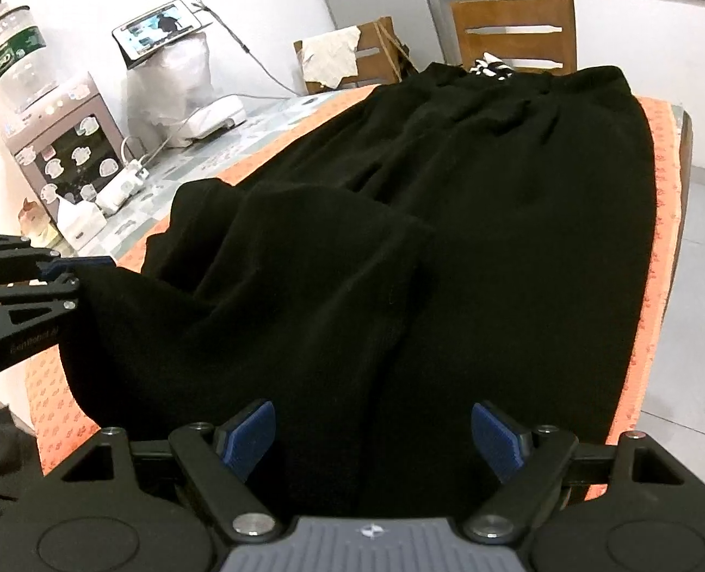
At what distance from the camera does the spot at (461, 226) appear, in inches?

10.9 in

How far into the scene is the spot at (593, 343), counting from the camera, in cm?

18.0 cm

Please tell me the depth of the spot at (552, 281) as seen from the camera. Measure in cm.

21.6 cm

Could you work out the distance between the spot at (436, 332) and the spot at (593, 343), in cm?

8.6 cm

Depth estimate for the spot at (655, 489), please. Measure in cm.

5.1 cm

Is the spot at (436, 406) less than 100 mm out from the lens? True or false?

false

